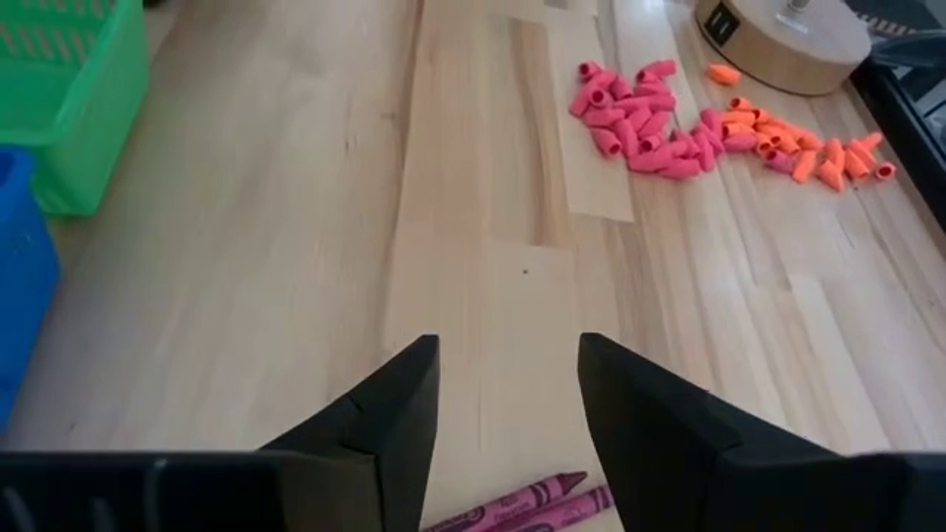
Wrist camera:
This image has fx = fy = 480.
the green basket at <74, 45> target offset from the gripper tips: Left by 0.200 m, up by 0.077 m, forward by 0.153 m
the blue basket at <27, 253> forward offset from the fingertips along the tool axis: 0.049 m
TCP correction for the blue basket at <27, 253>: Left by 0.154 m, up by 0.007 m
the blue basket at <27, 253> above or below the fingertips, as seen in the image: Above
